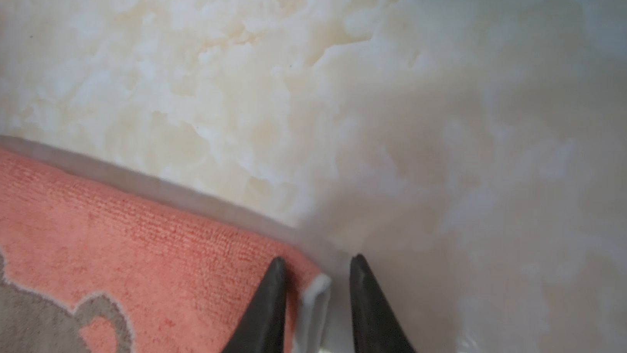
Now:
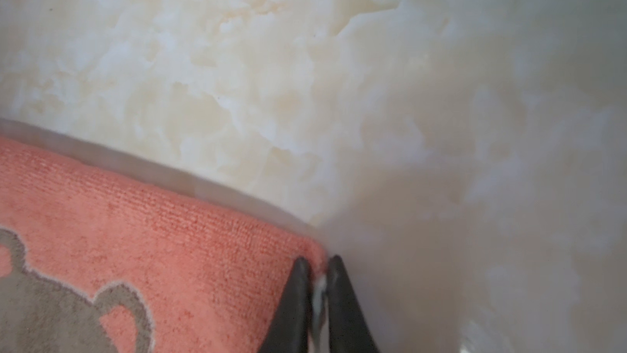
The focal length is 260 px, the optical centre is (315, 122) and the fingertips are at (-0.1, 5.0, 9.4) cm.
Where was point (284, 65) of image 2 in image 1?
[261, 95]
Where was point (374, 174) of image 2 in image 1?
[350, 204]
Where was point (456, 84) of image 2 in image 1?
[427, 115]
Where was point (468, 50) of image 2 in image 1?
[438, 82]
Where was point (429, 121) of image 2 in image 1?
[402, 152]
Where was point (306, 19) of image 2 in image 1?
[282, 50]
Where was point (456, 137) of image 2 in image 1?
[429, 167]
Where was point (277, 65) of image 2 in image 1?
[255, 95]
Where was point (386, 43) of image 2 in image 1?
[360, 75]
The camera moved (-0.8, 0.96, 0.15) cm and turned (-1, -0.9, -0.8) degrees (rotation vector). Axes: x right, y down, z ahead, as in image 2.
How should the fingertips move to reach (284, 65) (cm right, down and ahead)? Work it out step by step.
Same point in image 1: (261, 95)
Lens distortion: small
Without the rotation = (261, 95) rotated by (1, 0.9, 0.8) degrees = (266, 90)
Shift in y = 90 - 65 = 25 px
Pixels from centre = 90 - 122 = -32 px
Depth = (focal length * move down - pixels from centre * move ahead) / shift = (260 * 0.96 - (-32) * 0.15) / 25 = (249.6 - (-4.8)) / 25 = 254.4 / 25 = 10.2 cm
Right of the camera = (x - centre x) * depth / focal length = (284 - 315) * 10.2 / 260 = -1.2 cm
Down from the camera = (y - centre y) * depth / focal length = (65 - 122) * 10.2 / 260 = -2.2 cm
From the fingertips = (right, down, depth) - fingertips = (-1.2, -2.2, 10.2) - (-0.1, 5.0, 9.4) = (-1.1, -7.2, 0.8) cm
Between the fingers? no
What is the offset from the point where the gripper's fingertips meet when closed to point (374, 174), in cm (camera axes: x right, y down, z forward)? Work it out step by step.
Same point in image 1: (350, 204)
Lens distortion: small
Without the rotation = (350, 204) rotated by (1, 0.9, 0.8) degrees = (353, 200)
Shift in y = 200 - 174 = 26 px
Pixels from centre = 200 - 122 = 78 px
Depth = (focal length * move down - pixels from centre * move ahead) / shift = (260 * 0.96 - 78 * 0.15) / 26 = (249.6 - 11.7) / 26 = 237.9 / 26 = 9.2 cm
Right of the camera = (x - centre x) * depth / focal length = (374 - 315) * 9.2 / 260 = 2.1 cm
Down from the camera = (y - centre y) * depth / focal length = (174 - 122) * 9.2 / 260 = 1.8 cm
From the fingertips = (right, down, depth) - fingertips = (2.1, 1.8, 9.2) - (-0.1, 5.0, 9.4) = (2.2, -3.2, -0.2) cm
Between the fingers? no
